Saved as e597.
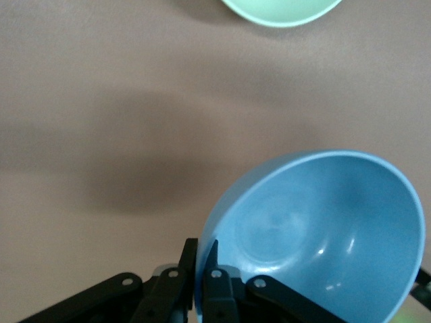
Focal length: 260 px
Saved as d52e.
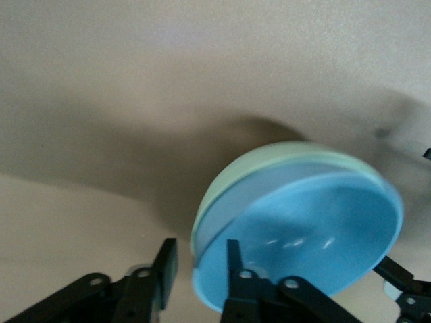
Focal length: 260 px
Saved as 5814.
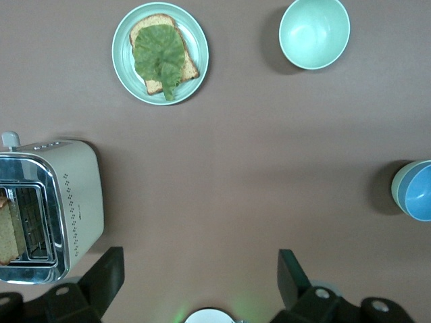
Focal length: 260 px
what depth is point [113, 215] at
644 millimetres
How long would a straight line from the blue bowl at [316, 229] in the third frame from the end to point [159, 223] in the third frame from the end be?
190 millimetres
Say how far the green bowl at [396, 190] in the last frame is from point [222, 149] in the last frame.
400 millimetres
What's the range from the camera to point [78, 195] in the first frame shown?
273 millimetres
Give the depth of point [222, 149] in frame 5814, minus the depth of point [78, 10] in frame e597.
397 millimetres
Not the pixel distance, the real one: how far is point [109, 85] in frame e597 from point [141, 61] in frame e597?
35 millimetres
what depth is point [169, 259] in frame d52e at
138 millimetres
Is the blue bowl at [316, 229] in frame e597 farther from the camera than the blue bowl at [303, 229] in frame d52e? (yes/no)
no
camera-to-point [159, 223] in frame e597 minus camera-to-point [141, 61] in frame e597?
80 millimetres
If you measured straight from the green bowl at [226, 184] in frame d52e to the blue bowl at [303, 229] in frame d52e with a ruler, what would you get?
97 millimetres
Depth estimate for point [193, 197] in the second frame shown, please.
218 millimetres
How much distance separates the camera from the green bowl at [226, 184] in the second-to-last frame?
157 millimetres
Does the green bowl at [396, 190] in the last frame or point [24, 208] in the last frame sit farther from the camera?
the green bowl at [396, 190] in the last frame
